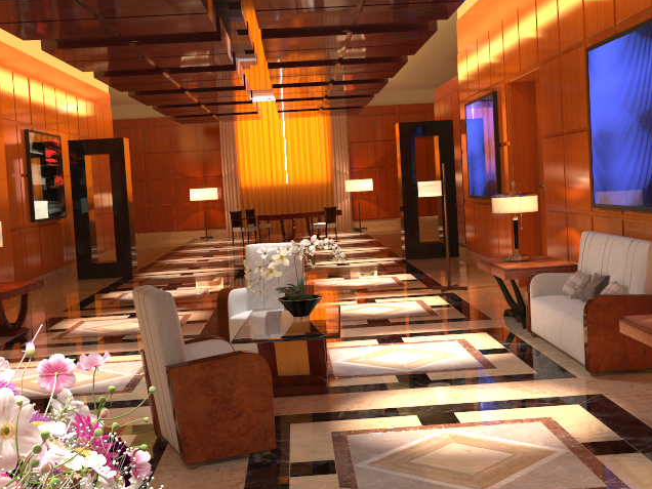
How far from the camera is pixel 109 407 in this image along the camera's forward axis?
6.46 m

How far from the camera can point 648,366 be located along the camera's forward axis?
6489 millimetres

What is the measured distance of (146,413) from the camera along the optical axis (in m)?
6.22

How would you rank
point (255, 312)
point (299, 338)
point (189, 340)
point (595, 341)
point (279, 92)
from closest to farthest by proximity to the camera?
1. point (189, 340)
2. point (299, 338)
3. point (595, 341)
4. point (255, 312)
5. point (279, 92)

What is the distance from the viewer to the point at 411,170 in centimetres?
1642

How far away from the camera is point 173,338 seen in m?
4.90

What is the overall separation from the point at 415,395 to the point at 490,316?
344 centimetres

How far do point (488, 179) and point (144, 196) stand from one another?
17.0m

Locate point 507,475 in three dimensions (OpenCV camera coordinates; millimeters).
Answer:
(906, 1148, 4532)

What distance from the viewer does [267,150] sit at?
91.0ft

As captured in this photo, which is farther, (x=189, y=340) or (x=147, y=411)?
(x=147, y=411)

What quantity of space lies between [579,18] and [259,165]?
19716mm

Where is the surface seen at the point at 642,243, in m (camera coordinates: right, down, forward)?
(2.32, -0.01, 6.66)

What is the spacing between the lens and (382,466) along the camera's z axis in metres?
4.78

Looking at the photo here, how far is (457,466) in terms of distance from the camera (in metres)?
4.70

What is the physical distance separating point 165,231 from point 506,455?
23826mm

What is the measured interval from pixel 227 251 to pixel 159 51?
397 inches

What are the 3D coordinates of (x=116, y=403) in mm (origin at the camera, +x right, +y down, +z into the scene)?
(-1511, 1144, 6576)

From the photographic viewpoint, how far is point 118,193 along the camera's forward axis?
53.3 ft

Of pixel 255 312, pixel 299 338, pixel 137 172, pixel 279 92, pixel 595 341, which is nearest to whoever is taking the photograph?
pixel 299 338

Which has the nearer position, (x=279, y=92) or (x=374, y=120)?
(x=279, y=92)

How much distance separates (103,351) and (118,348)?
0.17 metres
